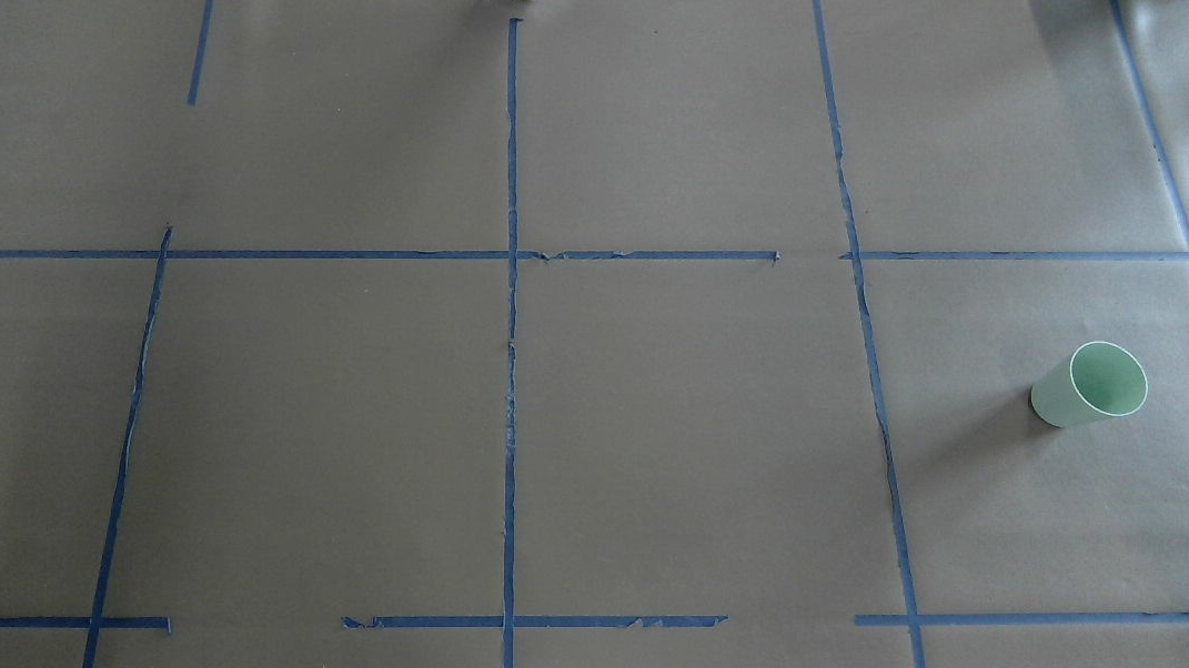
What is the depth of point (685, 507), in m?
0.798
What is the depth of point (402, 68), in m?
0.990
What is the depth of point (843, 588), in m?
0.769
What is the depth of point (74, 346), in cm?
85.6
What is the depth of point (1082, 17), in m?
1.028
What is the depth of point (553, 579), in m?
0.769
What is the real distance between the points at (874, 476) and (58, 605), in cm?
83.2
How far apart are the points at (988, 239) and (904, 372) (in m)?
0.205
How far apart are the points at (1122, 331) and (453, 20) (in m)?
0.881
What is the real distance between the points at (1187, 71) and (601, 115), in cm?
76.0
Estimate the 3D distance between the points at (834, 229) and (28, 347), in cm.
92.1
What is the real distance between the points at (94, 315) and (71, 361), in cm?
5.5
